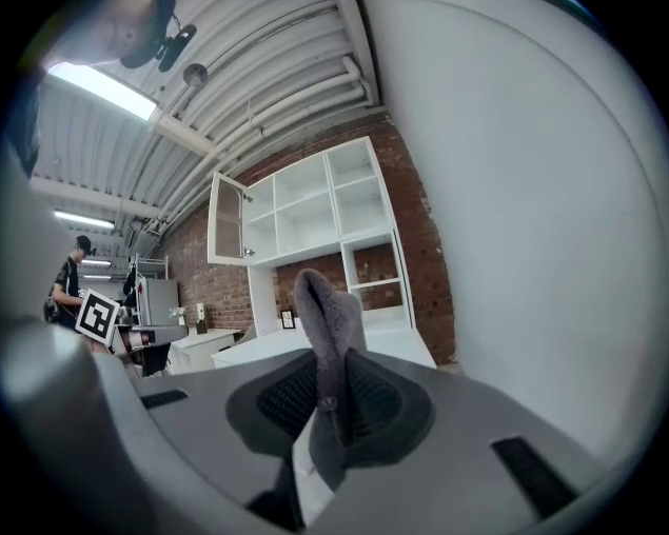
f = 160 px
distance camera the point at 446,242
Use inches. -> Close to 35.5in.
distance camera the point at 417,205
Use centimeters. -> Approximately 104.2cm.
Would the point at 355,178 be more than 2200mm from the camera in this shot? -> No
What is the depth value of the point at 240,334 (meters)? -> I'd estimate 1.427m.
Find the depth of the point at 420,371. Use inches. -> Somewhere near 2.6in.
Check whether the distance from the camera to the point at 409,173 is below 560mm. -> No
